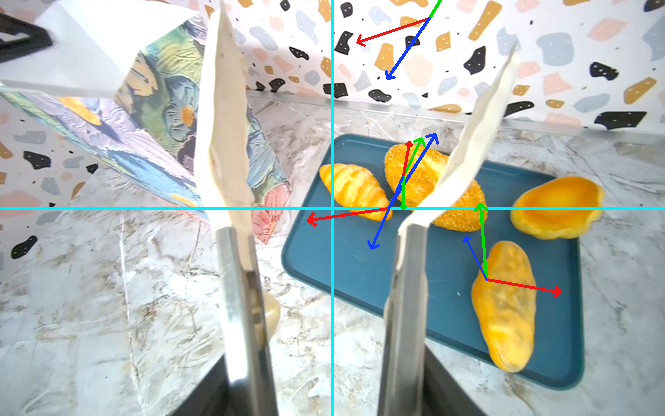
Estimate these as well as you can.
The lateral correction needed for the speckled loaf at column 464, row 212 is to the right.
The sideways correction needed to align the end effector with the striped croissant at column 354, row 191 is 0.044 metres to the right.
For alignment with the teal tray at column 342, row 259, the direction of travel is right.
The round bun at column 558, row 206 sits 0.352 metres from the gripper's fingertips.
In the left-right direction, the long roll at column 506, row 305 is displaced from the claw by 0.202 metres to the right.
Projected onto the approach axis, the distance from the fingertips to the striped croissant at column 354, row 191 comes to 0.258 metres.
